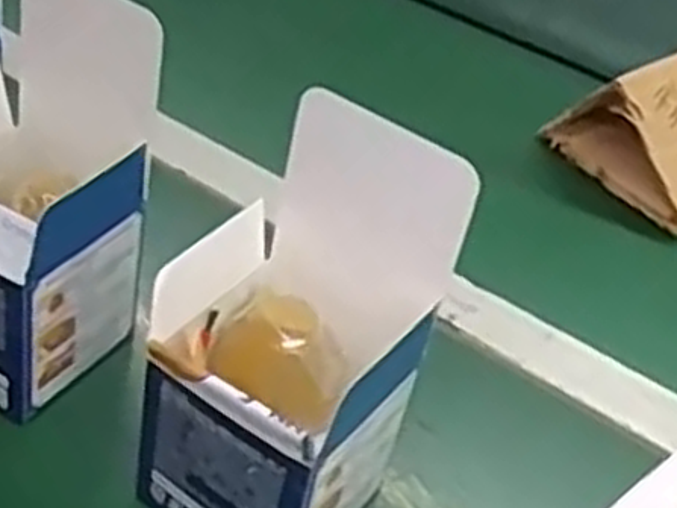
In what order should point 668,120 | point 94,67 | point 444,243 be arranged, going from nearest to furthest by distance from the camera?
point 444,243 → point 94,67 → point 668,120

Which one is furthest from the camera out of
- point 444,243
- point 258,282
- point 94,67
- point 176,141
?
point 176,141

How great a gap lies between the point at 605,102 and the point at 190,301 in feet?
1.18

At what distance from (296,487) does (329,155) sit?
13.1 centimetres

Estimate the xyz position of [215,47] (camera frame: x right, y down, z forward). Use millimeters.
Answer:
(-126, -211, 1147)

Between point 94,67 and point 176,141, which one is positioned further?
point 176,141

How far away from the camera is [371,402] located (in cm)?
44.3

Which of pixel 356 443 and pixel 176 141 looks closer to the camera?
pixel 356 443

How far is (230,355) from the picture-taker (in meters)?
0.47

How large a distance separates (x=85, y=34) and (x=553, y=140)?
344 millimetres

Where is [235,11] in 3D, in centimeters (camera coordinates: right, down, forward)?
(-10.3, -24.3, 112.2)

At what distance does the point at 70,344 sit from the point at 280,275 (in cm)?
10.9

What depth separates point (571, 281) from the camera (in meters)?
0.77

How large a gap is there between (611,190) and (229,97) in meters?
0.57

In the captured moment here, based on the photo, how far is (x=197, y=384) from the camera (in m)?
0.43

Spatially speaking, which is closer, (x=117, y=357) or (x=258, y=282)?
(x=258, y=282)

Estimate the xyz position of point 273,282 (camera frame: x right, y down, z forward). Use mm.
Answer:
(-29, 13, 493)

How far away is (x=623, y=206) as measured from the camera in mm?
762

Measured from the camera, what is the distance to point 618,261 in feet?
2.51

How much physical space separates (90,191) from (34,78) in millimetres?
140

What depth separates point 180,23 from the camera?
1.10 meters

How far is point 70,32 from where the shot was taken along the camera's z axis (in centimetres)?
53.2

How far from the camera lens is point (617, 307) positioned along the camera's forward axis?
768mm
